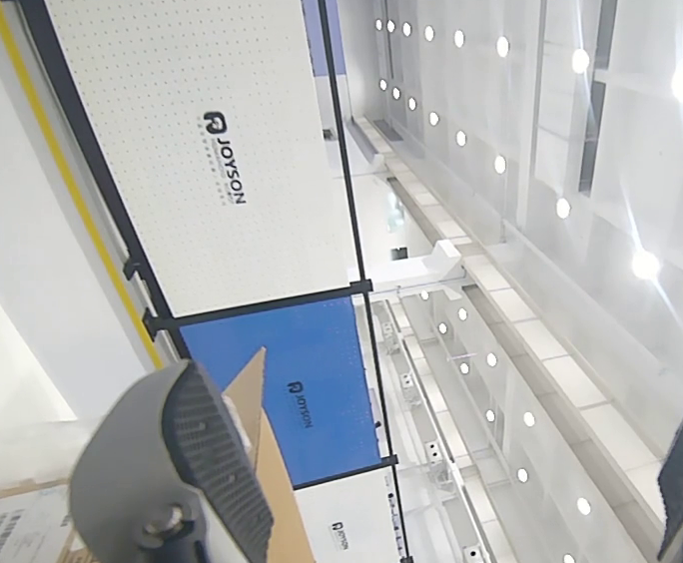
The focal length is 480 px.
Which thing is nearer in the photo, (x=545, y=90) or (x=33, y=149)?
(x=33, y=149)

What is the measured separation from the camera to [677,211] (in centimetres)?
485.0

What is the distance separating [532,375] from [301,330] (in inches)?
216.77

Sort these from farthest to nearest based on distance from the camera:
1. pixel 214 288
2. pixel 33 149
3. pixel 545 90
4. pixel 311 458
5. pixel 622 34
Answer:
pixel 545 90
pixel 622 34
pixel 311 458
pixel 214 288
pixel 33 149

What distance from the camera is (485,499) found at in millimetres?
6865

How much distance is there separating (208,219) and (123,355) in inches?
29.58

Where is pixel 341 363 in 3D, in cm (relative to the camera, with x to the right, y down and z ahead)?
(-0.8, 51.0, 303.3)

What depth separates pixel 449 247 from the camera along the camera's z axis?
895.4cm

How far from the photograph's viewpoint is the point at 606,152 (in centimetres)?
588.1

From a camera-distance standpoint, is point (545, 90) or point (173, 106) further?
point (545, 90)

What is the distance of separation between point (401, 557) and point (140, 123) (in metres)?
3.91

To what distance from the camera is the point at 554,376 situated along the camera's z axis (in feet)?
21.48

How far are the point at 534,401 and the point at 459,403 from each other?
4.937ft

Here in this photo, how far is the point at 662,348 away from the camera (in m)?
5.24

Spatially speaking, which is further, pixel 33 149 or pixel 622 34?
pixel 622 34

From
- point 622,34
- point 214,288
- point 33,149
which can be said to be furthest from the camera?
point 622,34

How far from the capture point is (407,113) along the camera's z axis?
11.12 m

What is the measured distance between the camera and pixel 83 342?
206.7 cm

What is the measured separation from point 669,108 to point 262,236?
187.00 inches

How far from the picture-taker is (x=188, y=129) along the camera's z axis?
7.768 feet

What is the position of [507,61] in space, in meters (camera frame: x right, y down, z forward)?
(2.557, -3.428, 7.709)

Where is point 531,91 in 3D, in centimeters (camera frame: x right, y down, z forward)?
(277.6, -282.9, 720.0)

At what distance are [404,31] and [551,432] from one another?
8.45m
